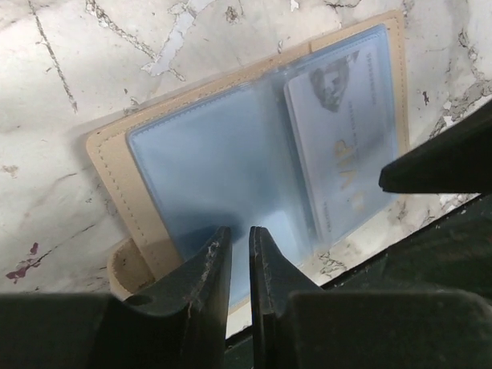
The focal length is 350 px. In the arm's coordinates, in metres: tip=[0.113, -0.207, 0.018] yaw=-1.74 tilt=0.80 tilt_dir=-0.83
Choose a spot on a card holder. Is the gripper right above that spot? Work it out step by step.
Card holder: pixel (205, 161)
Where the gripper would land: (233, 228)
Offset right in the picture ≈ -0.013 m
Offset up in the picture ≈ 0.032 m
Picture right, in the arm's axes = (cos(yaw), sin(yaw)) = (cos(-1.74), sin(-1.74)) = (-0.168, -0.986)
Picture up, in the arm's axes = (-sin(yaw), cos(yaw)) = (0.986, -0.168)
Move = offset right × picture right + offset up × picture up = -0.013 × (-0.168, -0.986) + 0.032 × (0.986, -0.168) = (0.034, 0.007) m
New position = tip + move = (0.113, -0.207) + (0.034, 0.007) = (0.147, -0.200) m
Length of the move = √(0.034² + 0.007²) = 0.035 m
Lined up (within 0.02 m)? 0.035 ≥ 0.02, so no
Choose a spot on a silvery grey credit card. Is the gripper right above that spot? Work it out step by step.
Silvery grey credit card: pixel (339, 98)
Where the gripper would land: (233, 228)
Offset right in the picture ≈ 0.057 m
Offset up in the picture ≈ 0.056 m
Picture right, in the arm's axes = (cos(yaw), sin(yaw)) = (cos(-1.74), sin(-1.74)) = (-0.168, -0.986)
Picture up, in the arm's axes = (-sin(yaw), cos(yaw)) = (0.986, -0.168)
Move = offset right × picture right + offset up × picture up = 0.057 × (-0.168, -0.986) + 0.056 × (0.986, -0.168) = (0.046, -0.066) m
New position = tip + move = (0.113, -0.207) + (0.046, -0.066) = (0.159, -0.273) m
Length of the move = √(0.046² + (-0.066)²) = 0.080 m
Lined up (within 0.02 m)? 0.080 ≥ 0.02, so no
